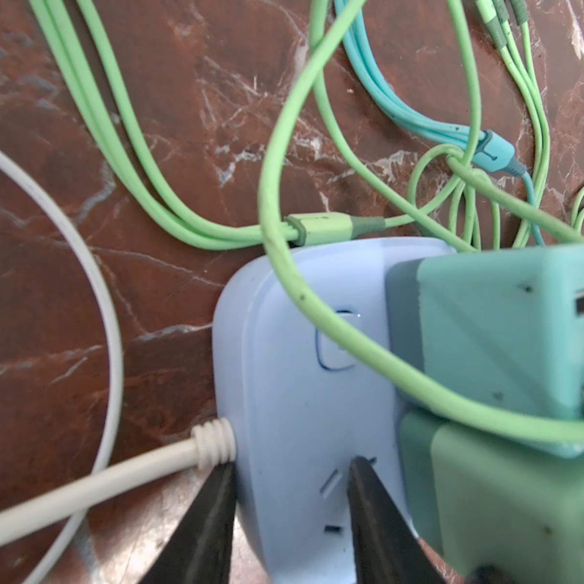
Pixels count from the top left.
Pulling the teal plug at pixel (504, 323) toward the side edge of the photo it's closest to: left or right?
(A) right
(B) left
(A)
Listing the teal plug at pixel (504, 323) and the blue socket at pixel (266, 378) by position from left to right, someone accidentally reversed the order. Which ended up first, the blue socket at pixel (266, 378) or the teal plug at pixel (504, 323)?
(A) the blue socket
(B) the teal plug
(B)
